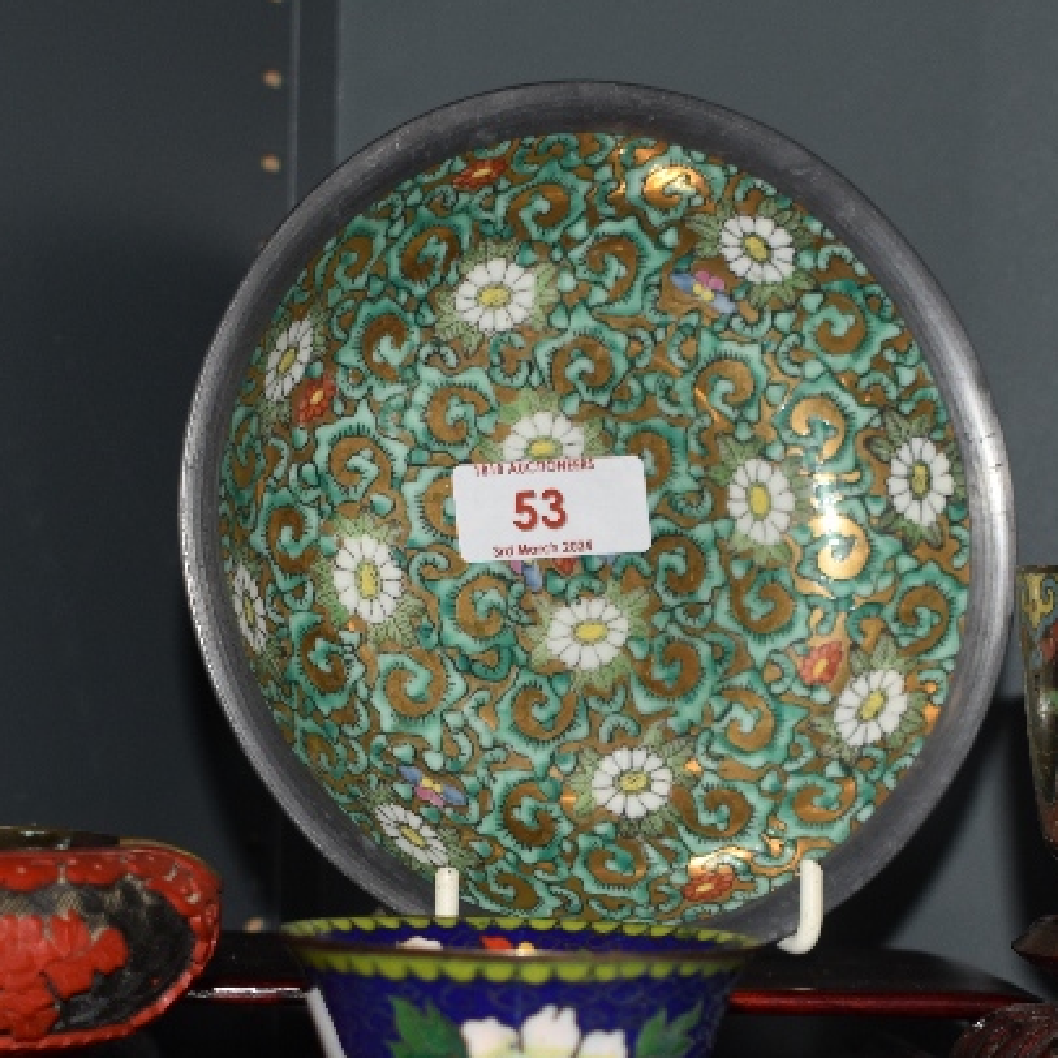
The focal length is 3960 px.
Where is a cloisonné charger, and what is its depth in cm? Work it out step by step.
Pixel: (598, 655)
Edge pixels: (371, 147), (832, 897)
Size in the image = √((832 - 371)² + (897 - 147)²) = 880 px
Real size ≈ 17.9 cm
Depth = focal length × real size / size in the image = 3960 × 17.9 / 880 = 80.5 cm
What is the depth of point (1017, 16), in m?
0.94
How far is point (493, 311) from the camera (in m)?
0.81
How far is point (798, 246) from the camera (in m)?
0.80
